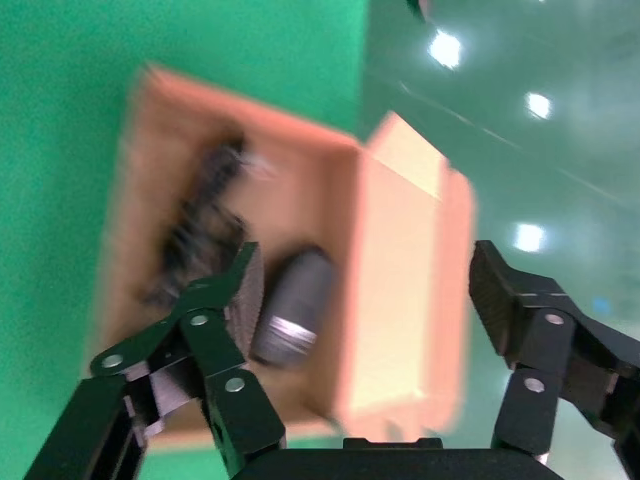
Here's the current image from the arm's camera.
is the camera less than 0.6m away from the point at <121, 241>

Yes

For the point at <204, 158> and the point at <196, 346>, whose distance to the camera is larger?

The point at <204, 158>

Camera distance of the point at <350, 192>?

0.374m

